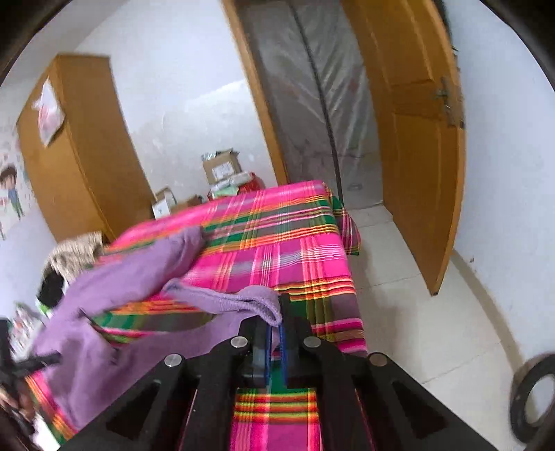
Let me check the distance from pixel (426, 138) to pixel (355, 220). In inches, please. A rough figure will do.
Close to 39 in.

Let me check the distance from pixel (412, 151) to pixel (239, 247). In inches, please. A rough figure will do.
Close to 41 in.

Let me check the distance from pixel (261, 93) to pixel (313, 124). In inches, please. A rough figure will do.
Close to 20 in.

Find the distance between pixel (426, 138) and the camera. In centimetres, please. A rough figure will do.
I'd estimate 68 cm.

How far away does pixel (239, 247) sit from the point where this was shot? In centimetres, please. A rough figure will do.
I'd estimate 39 cm.

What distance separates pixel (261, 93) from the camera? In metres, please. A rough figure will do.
The depth is 1.05 m.

